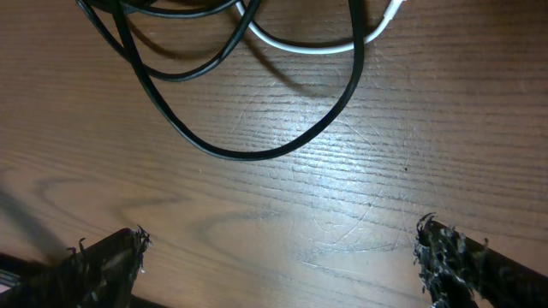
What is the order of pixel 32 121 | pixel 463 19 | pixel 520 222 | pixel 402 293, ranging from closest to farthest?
pixel 463 19 < pixel 520 222 < pixel 402 293 < pixel 32 121

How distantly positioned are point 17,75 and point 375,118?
0.276 metres

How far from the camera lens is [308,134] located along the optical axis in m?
0.140

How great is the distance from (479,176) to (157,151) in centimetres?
21.2

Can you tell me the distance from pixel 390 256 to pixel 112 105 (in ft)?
0.754

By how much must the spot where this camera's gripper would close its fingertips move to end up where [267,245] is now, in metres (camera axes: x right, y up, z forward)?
(-0.003, -0.042, 0.135)

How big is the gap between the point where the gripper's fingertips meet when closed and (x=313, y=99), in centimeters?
9.1

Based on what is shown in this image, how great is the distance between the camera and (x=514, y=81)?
0.396ft

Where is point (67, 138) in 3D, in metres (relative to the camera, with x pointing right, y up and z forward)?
(-0.182, 0.013, 0.245)

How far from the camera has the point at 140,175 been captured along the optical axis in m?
0.237

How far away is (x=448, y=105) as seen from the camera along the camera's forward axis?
0.134m

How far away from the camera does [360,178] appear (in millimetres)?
170

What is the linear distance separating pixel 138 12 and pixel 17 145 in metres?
0.226

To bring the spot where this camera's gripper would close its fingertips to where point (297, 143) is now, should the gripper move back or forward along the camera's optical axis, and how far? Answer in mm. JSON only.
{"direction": "forward", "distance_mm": 45}

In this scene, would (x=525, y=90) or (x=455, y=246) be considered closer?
(x=455, y=246)

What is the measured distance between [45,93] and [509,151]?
318 millimetres

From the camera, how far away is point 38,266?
43.6 centimetres

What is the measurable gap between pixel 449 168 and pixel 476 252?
93 millimetres

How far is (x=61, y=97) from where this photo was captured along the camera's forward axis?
220mm

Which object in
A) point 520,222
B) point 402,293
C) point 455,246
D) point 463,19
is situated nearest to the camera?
point 455,246

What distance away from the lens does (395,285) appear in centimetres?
20.6

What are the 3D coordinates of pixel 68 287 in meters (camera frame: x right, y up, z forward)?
(-0.048, -0.032, 0.065)

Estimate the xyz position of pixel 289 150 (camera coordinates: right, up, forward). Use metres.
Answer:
(0.009, 0.001, 0.139)

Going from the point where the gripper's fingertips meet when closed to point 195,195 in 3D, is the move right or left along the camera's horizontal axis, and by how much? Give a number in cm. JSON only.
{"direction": "left", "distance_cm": 6.2}

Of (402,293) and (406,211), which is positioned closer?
(406,211)

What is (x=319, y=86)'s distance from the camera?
0.491ft

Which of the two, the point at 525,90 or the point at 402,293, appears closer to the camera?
the point at 525,90
